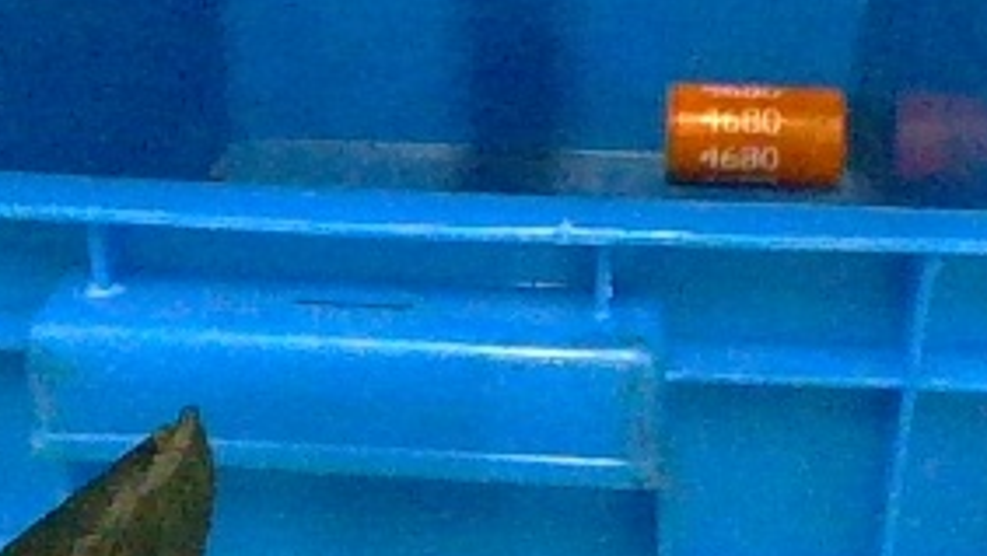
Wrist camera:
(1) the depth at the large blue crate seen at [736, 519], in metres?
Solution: 0.252m or so.
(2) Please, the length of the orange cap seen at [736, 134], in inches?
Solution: Around 3.0in, longest side.
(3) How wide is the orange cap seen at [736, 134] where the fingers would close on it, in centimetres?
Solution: Best guess: 4.1cm.
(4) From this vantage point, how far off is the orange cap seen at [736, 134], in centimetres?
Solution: 60.8cm.
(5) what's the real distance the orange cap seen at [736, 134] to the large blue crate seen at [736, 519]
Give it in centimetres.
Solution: roughly 36.5cm
